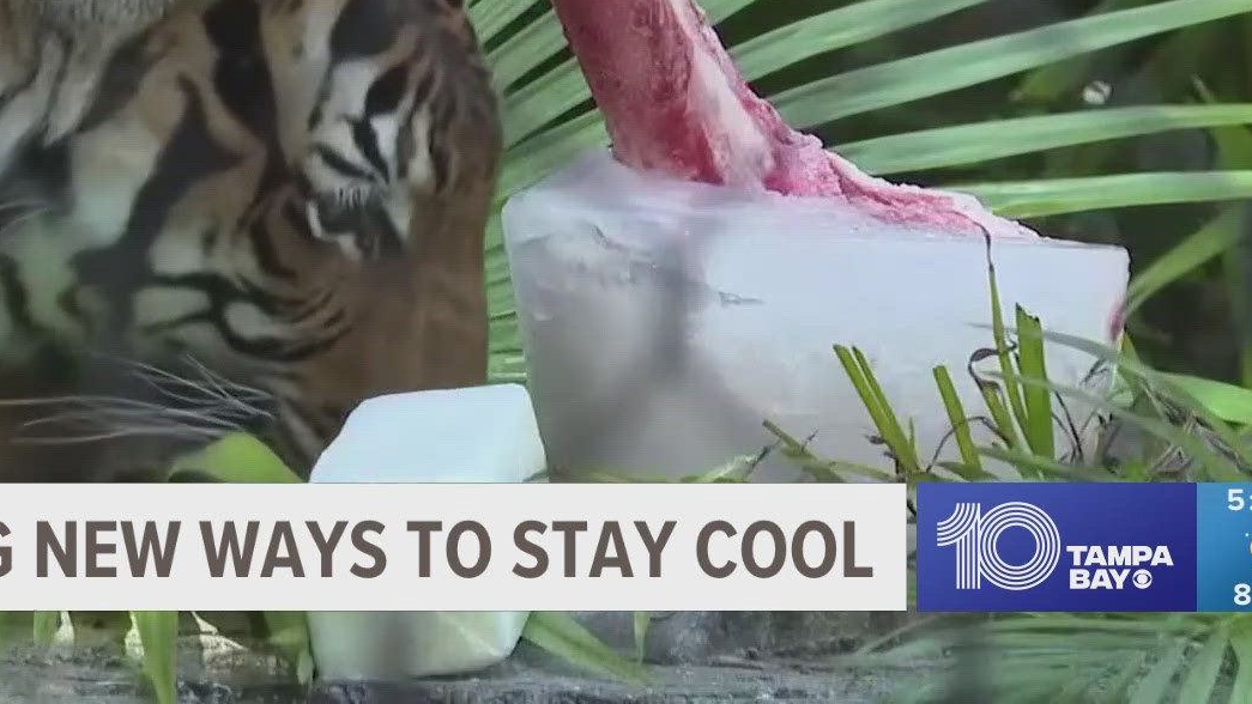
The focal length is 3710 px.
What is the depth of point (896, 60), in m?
1.712
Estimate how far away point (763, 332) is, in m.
1.412
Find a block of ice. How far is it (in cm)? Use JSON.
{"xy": [764, 316], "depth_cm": 141.2}
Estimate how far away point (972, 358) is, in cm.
141.5
